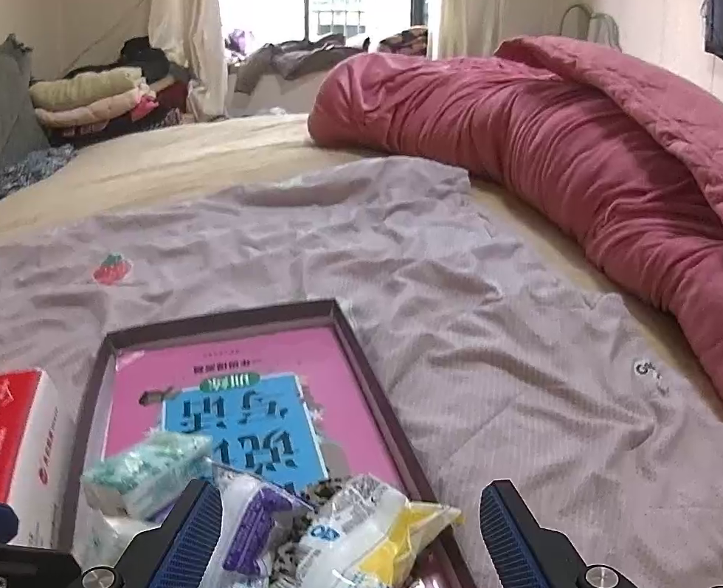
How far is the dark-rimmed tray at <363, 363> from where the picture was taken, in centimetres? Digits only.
36.4

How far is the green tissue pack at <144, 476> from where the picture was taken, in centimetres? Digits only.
21.7

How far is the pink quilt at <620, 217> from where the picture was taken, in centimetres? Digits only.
51.2

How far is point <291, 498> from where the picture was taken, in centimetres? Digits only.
23.1

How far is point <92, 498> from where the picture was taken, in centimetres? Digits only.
21.3

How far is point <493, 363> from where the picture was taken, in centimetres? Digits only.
38.2

